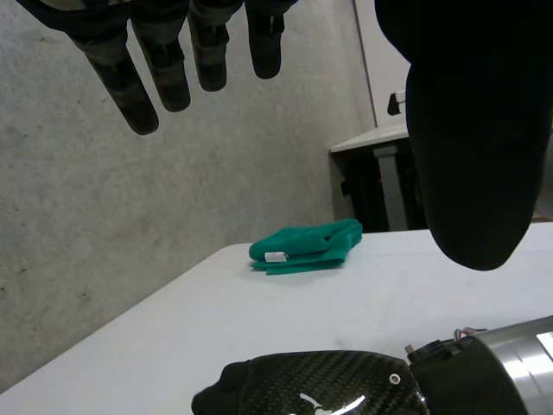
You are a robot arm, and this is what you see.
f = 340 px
Need depth of pixel column 384, row 330 from the camera. Answer in millimetres. Answer in a sentence.
It's 441 millimeters away.
Measure the green towel at column 307, row 245 to pixel column 369, row 120, straight line. Answer in millimetres. Tell me briefly.
About 2196 millimeters.
Tell me how far into the scene the green towel at column 307, row 245 sits, measured from the camera. Answer in millimetres. Tell me briefly.
676 millimeters, roughly.
